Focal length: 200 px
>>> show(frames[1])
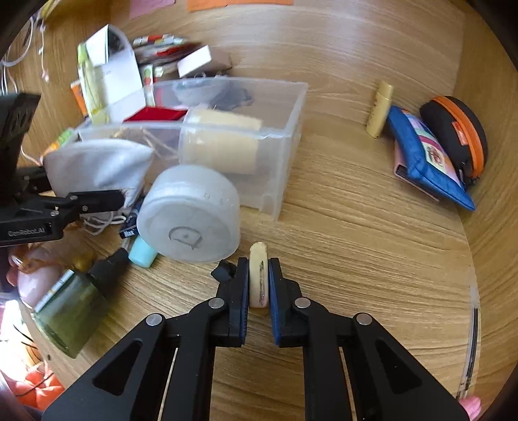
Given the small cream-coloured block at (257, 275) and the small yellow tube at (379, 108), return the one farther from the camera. the small yellow tube
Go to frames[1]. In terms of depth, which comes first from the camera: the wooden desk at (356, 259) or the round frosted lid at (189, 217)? the round frosted lid
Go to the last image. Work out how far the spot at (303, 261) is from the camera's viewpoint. 14 cm
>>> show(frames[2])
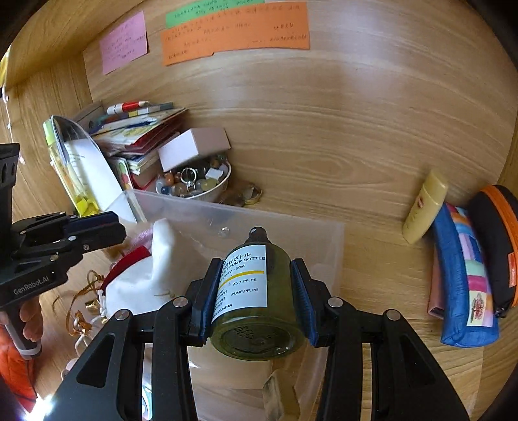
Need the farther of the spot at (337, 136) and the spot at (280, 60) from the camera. the spot at (337, 136)
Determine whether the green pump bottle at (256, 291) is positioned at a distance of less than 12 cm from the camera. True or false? true
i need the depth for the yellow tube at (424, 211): 18 cm
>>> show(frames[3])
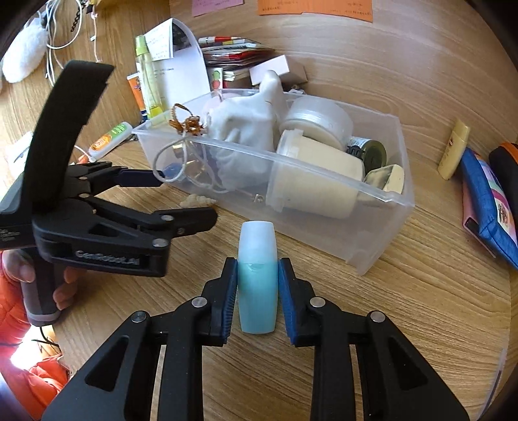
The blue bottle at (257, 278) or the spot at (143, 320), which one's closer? the spot at (143, 320)
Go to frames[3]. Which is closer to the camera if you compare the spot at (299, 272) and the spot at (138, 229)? the spot at (138, 229)
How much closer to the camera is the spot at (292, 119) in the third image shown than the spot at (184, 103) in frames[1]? 13 cm
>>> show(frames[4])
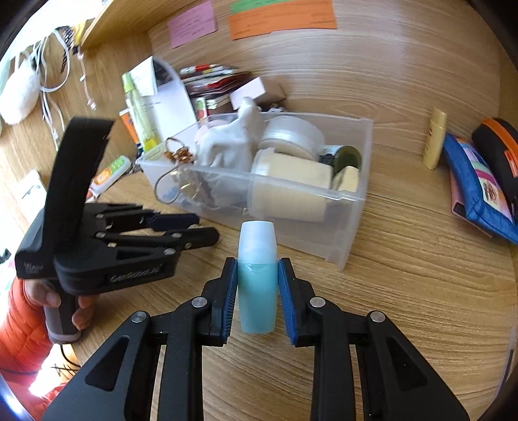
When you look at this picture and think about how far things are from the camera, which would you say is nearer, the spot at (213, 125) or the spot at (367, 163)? the spot at (367, 163)
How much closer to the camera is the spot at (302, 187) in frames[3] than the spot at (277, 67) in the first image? 18 cm
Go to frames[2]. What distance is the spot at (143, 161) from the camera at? 23 cm
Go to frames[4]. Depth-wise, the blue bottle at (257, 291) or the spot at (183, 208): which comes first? the blue bottle at (257, 291)
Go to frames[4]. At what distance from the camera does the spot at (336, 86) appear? 27 cm
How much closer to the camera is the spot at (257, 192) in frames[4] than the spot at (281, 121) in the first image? 11 cm
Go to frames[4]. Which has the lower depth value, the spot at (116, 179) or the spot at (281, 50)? the spot at (281, 50)
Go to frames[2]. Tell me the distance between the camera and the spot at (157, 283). 10 cm
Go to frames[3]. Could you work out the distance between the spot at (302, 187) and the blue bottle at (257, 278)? 6 cm
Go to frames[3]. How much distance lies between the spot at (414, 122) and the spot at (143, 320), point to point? 40 cm
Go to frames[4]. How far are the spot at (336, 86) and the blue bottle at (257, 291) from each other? 34 cm
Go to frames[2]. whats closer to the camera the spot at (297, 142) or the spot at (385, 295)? the spot at (385, 295)
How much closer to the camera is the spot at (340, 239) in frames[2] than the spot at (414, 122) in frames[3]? 9 cm
